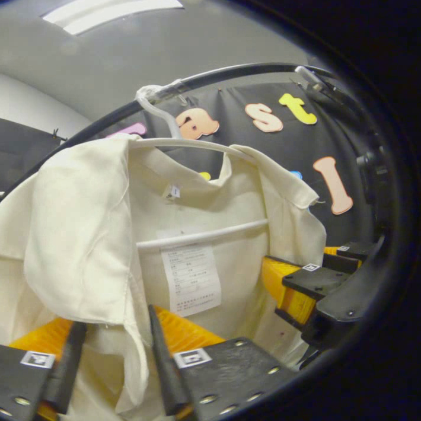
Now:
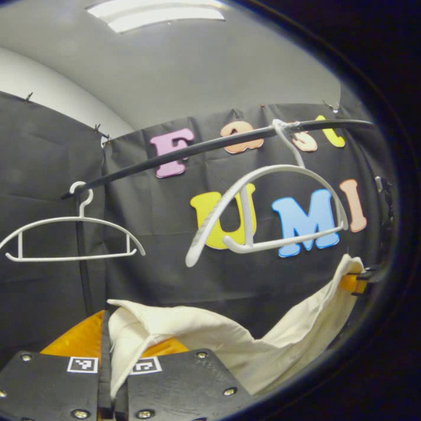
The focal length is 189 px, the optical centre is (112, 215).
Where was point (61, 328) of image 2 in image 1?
hidden
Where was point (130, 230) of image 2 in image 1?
hidden
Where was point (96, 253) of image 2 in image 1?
hidden
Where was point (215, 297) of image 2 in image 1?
hidden
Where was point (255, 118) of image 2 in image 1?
[211, 103]
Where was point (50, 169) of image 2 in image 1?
[4, 179]
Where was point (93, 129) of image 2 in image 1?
[51, 134]
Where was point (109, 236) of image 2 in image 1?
hidden
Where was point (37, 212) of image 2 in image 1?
out of view
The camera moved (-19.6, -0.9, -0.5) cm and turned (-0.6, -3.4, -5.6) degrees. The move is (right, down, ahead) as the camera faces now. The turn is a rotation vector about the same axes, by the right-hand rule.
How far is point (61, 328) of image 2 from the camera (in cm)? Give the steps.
In image 1: hidden, so can't triangulate
Estimated depth: about 73.8 cm
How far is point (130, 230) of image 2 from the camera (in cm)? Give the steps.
In image 1: hidden, so can't triangulate
Estimated depth: about 100.0 cm
